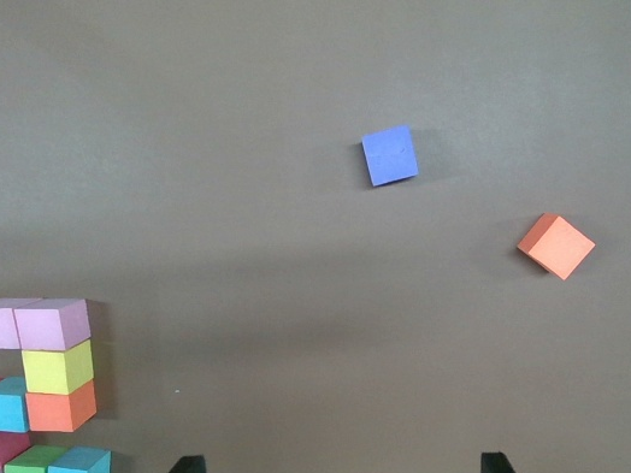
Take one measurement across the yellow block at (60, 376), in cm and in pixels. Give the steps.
True size ≈ 6.3 cm
Endpoints: (56, 351), (63, 394)
Size in the image = √((63 − 56)² + (394 − 351)²) = 44 px
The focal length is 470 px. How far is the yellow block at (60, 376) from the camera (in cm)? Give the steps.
Distance = focal length × true size ÷ size in the image = 470 × 6.3 ÷ 44 = 67.3 cm
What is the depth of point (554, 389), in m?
0.690
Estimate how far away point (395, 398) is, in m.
0.702
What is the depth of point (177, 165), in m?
0.635
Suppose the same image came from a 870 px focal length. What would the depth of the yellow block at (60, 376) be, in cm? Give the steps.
Distance = focal length × true size ÷ size in the image = 870 × 6.3 ÷ 44 = 124.6 cm
